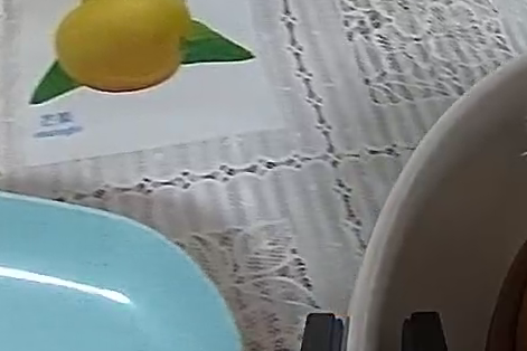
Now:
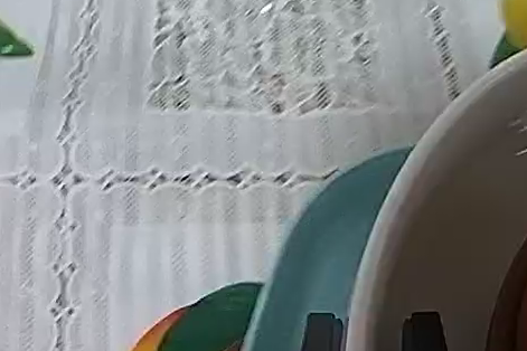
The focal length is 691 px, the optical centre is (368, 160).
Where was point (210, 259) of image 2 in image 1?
out of view
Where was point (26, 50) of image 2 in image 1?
out of view
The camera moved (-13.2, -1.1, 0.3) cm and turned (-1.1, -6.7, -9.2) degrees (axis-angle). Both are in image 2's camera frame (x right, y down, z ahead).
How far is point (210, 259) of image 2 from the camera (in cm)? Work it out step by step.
Same point in image 1: out of view, so can't triangulate
Depth by eye ≈ 19.3 cm
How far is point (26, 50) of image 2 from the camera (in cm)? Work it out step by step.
Same point in image 1: out of view, so can't triangulate
Depth by eye ≈ 21.1 cm
